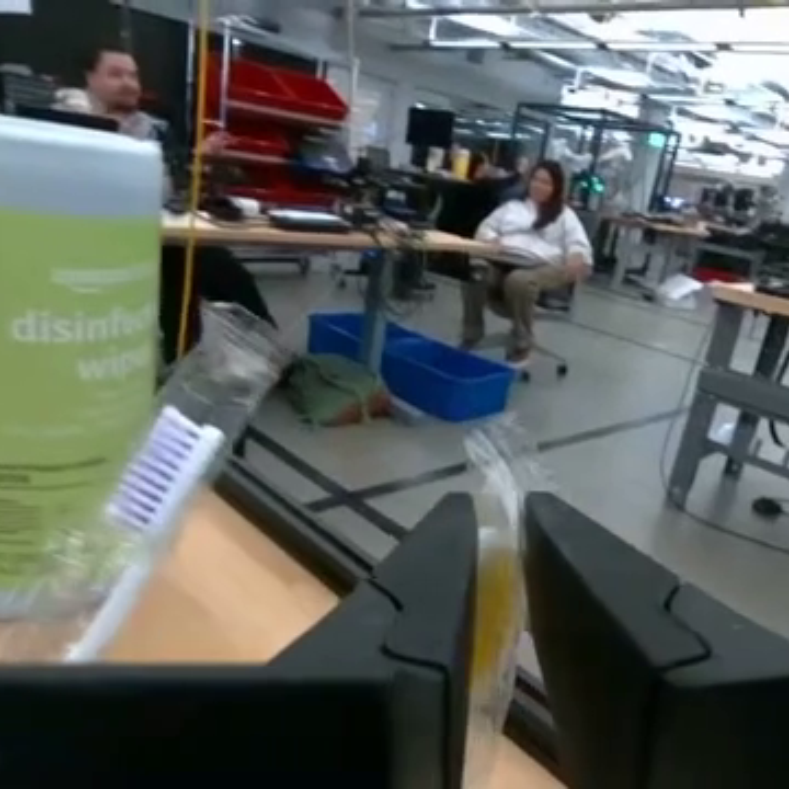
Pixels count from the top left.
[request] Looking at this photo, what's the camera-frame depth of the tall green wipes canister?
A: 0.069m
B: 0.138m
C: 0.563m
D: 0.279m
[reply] D
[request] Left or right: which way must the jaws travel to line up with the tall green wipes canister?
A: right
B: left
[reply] B
